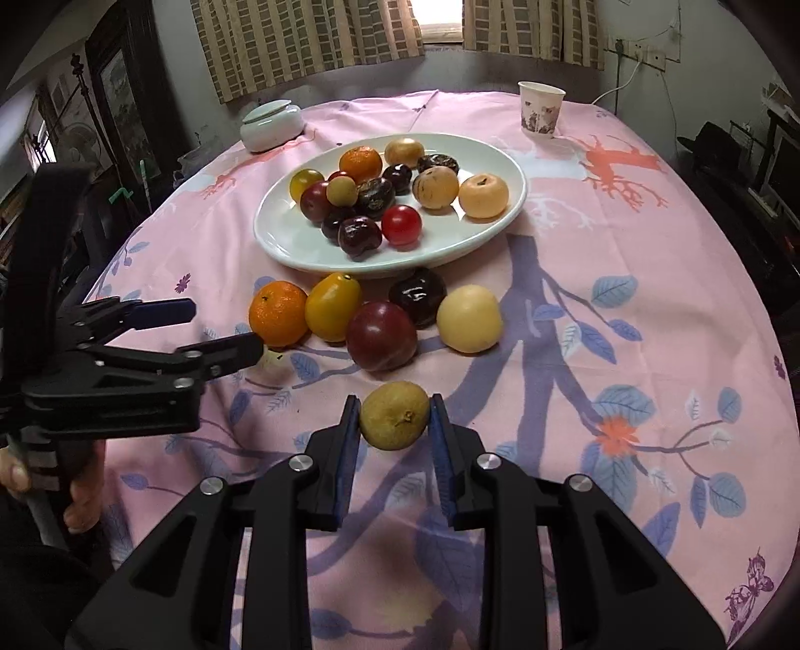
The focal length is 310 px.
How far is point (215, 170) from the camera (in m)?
0.491
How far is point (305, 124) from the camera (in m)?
0.537
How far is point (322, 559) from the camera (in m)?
0.116
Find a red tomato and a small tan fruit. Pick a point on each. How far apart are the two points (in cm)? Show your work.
Red tomato: pixel (401, 224), depth ~ 21.8 cm
Small tan fruit: pixel (395, 409), depth ~ 10.6 cm
Difference across the image ~ 10.5 cm
Depth difference = 21.8 - 10.6 = 11.2 cm
Straight-line distance = sqrt(difference across the image**2 + depth difference**2) = sqrt(10.5**2 + 11.2**2) = 15.4 cm
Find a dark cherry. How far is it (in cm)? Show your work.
Location: (359, 235)
Edge pixels: (338, 243), (378, 226)
Span in the image = sqrt((378 - 338)**2 + (243 - 226)**2) = 43 px
Real span ~ 3.3 cm
Depth = focal length * real span / span in the image = 310 * 3.3 / 43 = 23.8 cm
